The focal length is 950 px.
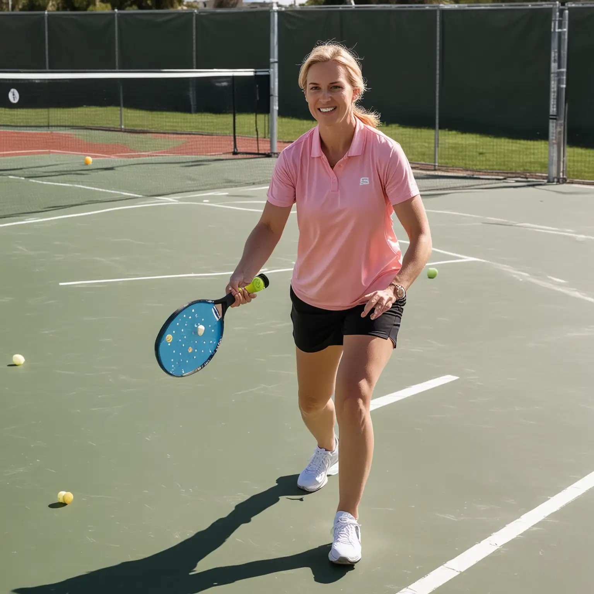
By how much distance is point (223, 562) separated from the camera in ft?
13.0

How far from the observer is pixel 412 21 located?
20672 mm

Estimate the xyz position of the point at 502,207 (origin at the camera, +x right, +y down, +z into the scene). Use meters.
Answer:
(3.00, -1.31, 13.80)

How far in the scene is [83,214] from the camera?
42.5ft

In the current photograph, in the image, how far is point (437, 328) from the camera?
748cm

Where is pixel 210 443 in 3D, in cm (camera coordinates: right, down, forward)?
(-47, 80, 520)

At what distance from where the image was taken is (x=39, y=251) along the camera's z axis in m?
10.4

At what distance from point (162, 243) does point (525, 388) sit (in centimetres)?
581

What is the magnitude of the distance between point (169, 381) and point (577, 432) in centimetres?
258

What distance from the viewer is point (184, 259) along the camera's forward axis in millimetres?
10000

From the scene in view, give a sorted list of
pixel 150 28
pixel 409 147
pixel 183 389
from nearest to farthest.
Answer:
1. pixel 183 389
2. pixel 409 147
3. pixel 150 28

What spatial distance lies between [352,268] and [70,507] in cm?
174

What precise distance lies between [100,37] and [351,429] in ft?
81.2

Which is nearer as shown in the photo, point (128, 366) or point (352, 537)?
point (352, 537)

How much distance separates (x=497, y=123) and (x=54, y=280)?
13.5 metres

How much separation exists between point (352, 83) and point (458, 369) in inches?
114

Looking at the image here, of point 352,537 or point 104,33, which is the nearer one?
point 352,537

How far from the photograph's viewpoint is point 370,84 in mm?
22391

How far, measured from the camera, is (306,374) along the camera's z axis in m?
4.39

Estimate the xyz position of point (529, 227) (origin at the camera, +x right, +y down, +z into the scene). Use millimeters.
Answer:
(2963, -891, 12062)

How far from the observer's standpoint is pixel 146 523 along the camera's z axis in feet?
14.0

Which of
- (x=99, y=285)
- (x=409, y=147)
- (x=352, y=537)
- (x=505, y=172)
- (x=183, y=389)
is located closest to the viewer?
(x=352, y=537)
